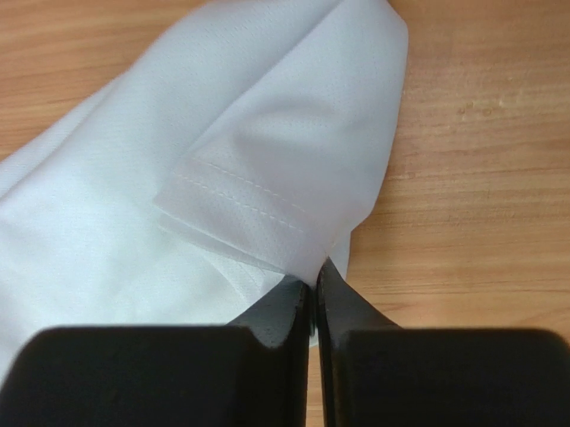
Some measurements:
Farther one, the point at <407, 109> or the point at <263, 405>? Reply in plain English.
Out of the point at <407, 109> and the point at <263, 405>, the one further from the camera is the point at <407, 109>.
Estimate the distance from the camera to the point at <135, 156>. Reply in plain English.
Measured from the camera, the point at <135, 156> is 16.3 cm away.
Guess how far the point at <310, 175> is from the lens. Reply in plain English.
Along the camera's viewing axis, the point at <310, 175> is 14.1 cm out.
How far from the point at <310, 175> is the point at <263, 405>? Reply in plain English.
A string stretched from the point at <263, 405> to the point at <310, 175> would measure 10.2 cm.
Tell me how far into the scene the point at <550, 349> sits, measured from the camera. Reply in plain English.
The point at <550, 349> appears at a camera distance of 3.1 cm.
